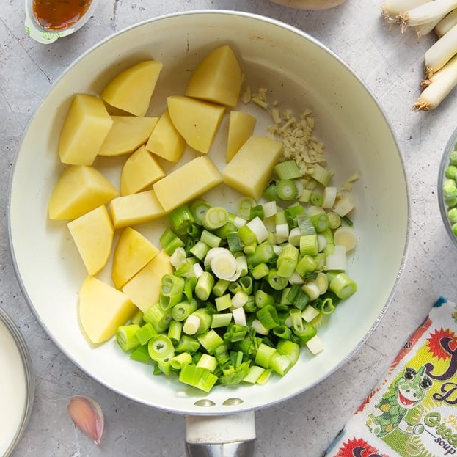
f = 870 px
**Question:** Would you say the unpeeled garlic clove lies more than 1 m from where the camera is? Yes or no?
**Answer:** No

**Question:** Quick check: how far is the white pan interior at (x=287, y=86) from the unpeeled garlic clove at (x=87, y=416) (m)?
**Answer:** 0.240 m

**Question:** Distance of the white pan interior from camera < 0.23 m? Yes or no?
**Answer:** No

